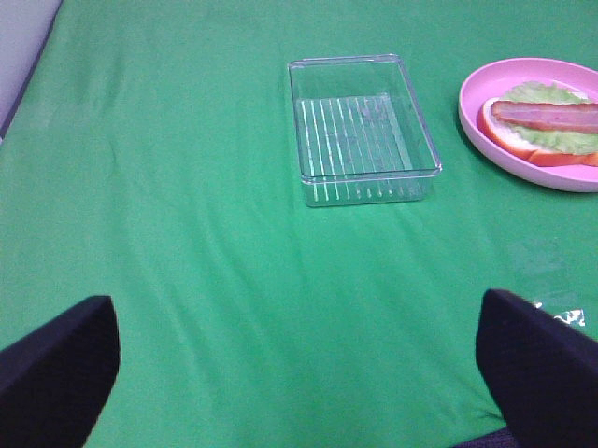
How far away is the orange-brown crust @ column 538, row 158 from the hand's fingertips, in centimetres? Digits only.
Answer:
44.4
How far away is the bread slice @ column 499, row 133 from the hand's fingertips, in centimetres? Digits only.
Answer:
44.5
